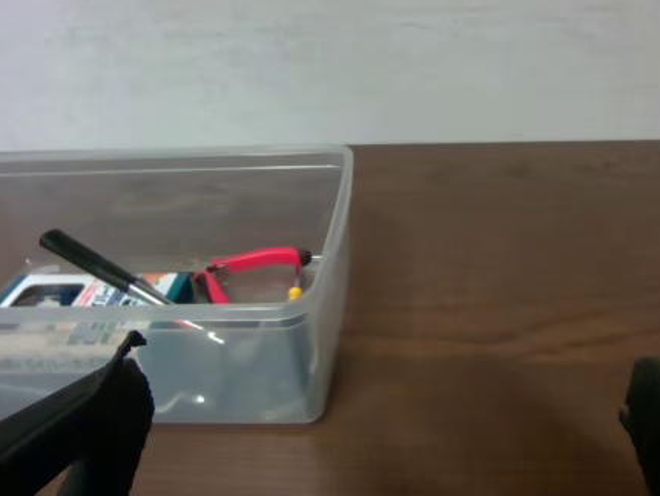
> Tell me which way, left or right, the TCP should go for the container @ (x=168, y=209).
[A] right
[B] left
[B] left
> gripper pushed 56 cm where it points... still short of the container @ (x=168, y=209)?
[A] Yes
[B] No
[B] No
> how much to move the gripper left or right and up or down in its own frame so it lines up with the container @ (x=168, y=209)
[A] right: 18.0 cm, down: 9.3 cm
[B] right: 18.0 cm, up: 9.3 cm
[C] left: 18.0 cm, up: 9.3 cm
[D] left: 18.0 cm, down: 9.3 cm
[D] left: 18.0 cm, down: 9.3 cm
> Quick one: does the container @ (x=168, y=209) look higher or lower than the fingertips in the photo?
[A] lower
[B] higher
[B] higher
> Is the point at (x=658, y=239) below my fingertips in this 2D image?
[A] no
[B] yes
[A] no
